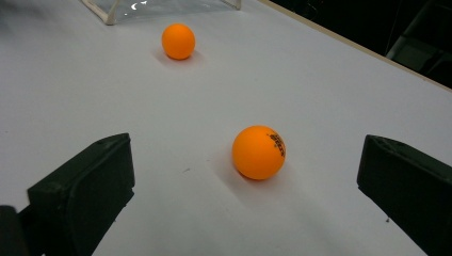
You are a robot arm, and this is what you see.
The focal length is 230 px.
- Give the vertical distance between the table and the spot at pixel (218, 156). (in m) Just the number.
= 0.000
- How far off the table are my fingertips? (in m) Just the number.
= 0.070
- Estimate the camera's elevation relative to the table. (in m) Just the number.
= 0.152
